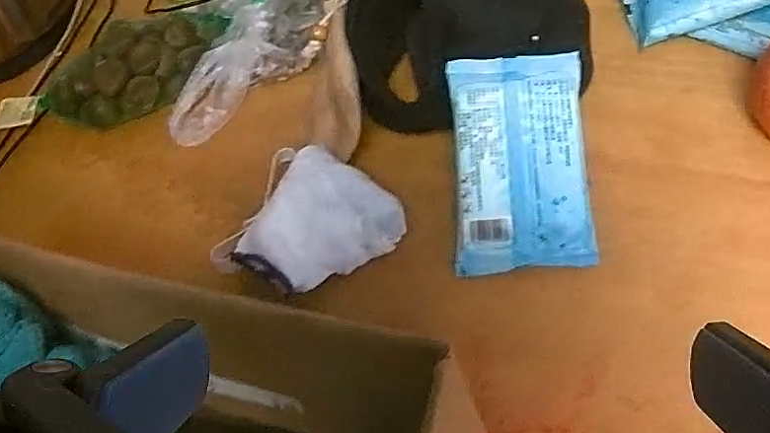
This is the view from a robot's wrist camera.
the blue wipes pack at pixel (514, 110) real width (centimeters): 7.0
which farther the blue wipes pack at pixel (514, 110) or the cardboard box at pixel (383, 396): blue wipes pack
distance between the blue wipes pack at pixel (514, 110) and the cardboard box at pixel (383, 396) (centimeters): 22.1
the blue wipes pack at pixel (514, 110) maximum length (centimeters): 11.8
